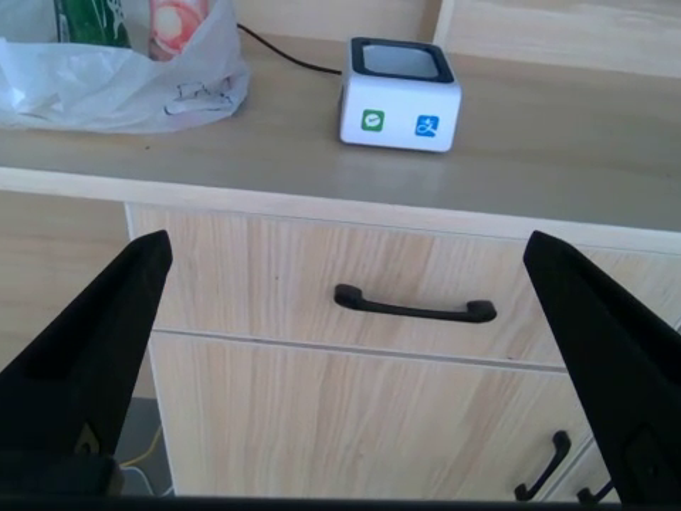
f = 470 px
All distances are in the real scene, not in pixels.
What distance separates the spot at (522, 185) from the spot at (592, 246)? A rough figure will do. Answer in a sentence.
The distance separating the spot at (522, 185) and the spot at (592, 246) is roughly 7 cm.

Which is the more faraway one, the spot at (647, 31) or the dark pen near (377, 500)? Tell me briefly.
I can't find the dark pen in this picture.

